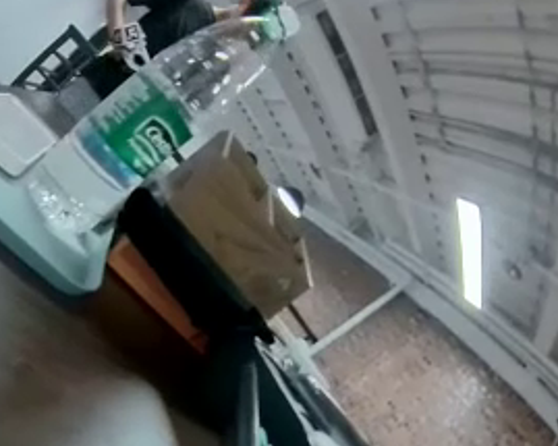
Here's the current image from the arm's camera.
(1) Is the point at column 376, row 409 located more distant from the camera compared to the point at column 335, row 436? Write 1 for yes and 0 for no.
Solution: 1
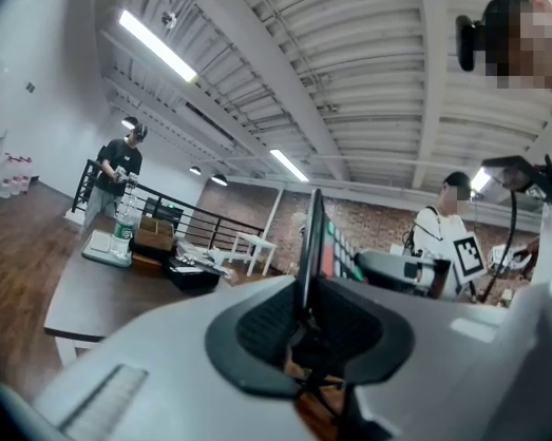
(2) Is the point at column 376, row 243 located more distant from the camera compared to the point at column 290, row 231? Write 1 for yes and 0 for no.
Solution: 0
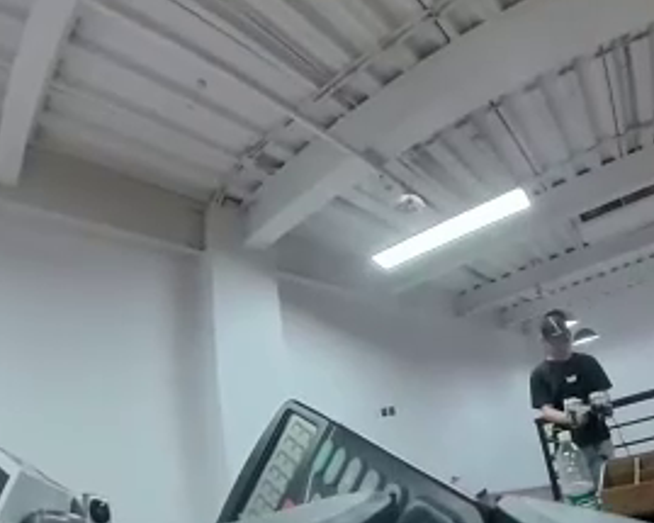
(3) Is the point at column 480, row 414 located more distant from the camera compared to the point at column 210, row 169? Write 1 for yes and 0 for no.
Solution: 1
